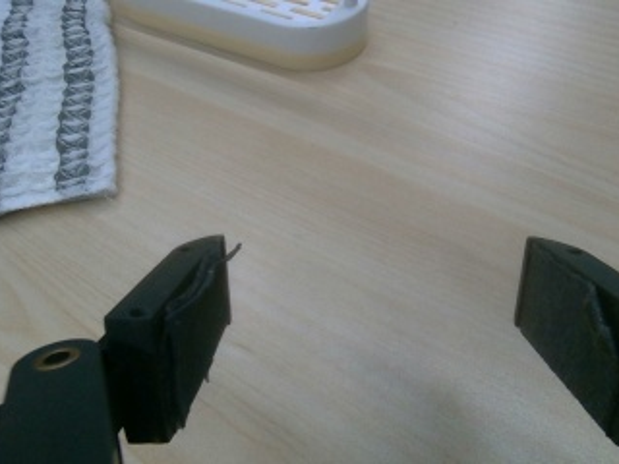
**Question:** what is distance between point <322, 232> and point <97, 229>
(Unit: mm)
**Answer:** About 91 millimetres apart.

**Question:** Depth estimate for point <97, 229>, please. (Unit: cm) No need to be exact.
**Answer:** It's roughly 18 centimetres from the lens.

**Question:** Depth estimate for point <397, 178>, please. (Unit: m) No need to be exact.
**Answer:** Around 0.18 metres.

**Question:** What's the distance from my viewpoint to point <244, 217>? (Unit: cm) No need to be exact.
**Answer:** Somewhere near 17 centimetres.

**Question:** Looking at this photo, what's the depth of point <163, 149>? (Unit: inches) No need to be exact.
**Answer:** Around 8 inches.

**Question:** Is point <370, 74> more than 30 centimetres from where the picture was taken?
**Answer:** no

